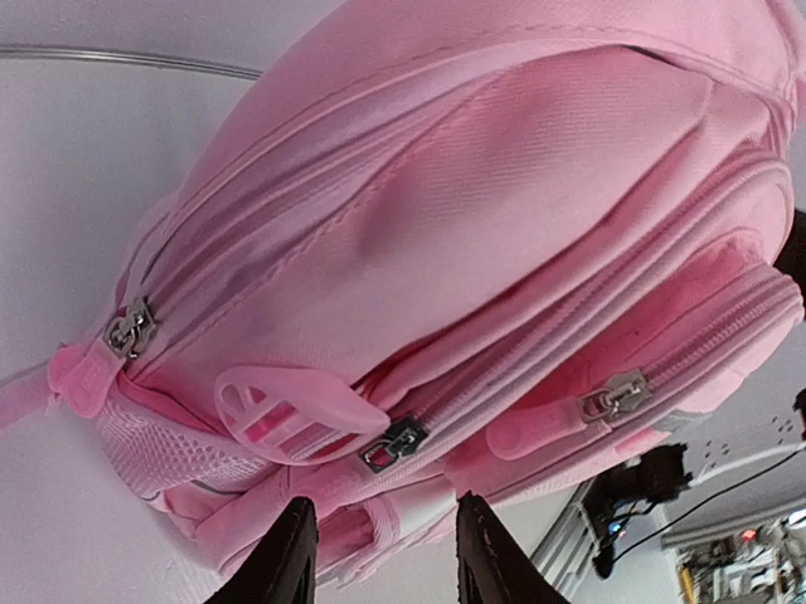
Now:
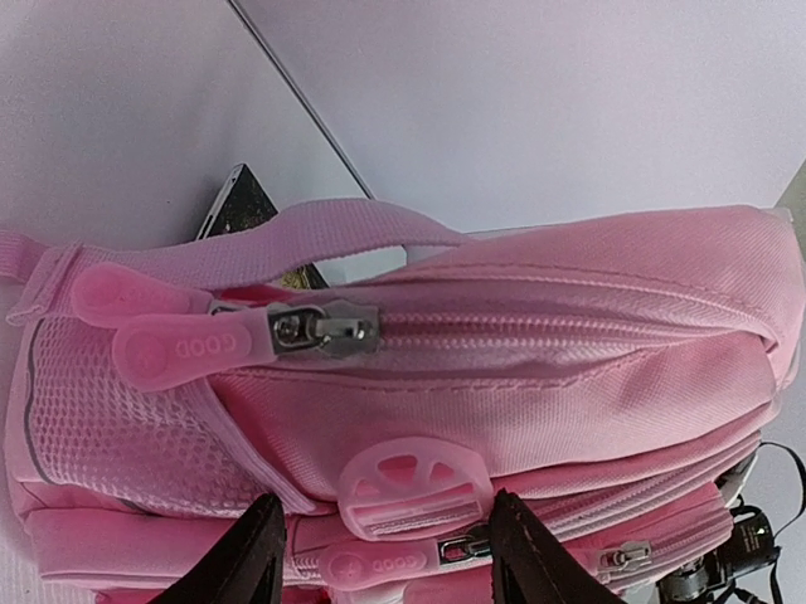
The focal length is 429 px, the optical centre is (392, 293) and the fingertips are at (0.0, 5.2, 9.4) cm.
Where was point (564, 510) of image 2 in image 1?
[465, 383]
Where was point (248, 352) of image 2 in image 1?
[108, 366]
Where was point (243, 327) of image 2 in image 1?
[97, 354]
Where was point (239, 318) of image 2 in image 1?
[94, 349]
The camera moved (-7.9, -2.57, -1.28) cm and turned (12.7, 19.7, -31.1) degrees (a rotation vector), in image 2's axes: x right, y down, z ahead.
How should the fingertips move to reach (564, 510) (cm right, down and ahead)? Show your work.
Same point in image 1: (465, 383)
Lens distortion: too large to triangulate
Depth: about 9.9 cm
Right of the camera: about 4.6 cm
Down from the camera: about 5.8 cm
Offset = (right, down, depth) - fingertips = (4.6, 5.8, 9.9) - (0.0, 5.2, 9.4) = (4.6, 0.6, 0.5) cm
Would closing now pinch that exact spot? maybe
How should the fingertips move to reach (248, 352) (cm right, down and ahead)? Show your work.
Same point in image 1: (108, 366)
Lens distortion: too large to triangulate
Depth: about 7.4 cm
Right of the camera = (x - centre x) * depth / focal length = (248 - 392) * 7.4 / 429 = -2.5 cm
Down from the camera = (y - centre y) * depth / focal length = (352 - 293) * 7.4 / 429 = 1.0 cm
Offset = (right, down, depth) - fingertips = (-2.5, 1.0, 7.4) - (0.0, 5.2, 9.4) = (-2.5, -4.2, -2.0) cm
Would closing now pinch that exact spot? no
